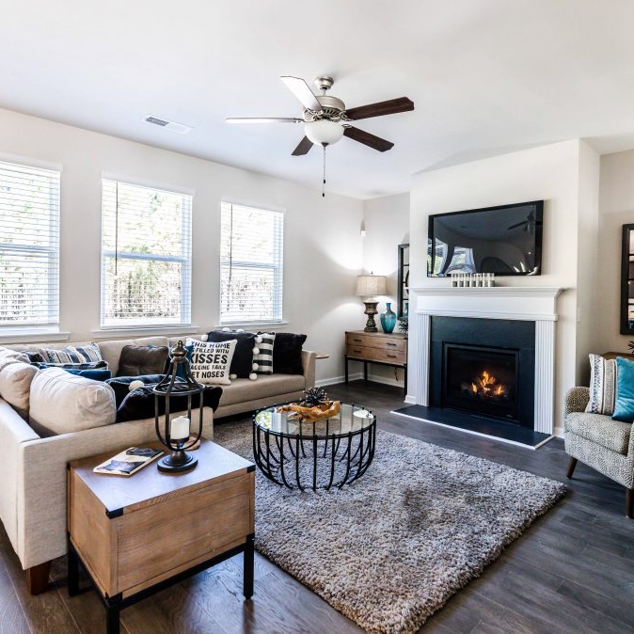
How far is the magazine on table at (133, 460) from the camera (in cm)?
183.5
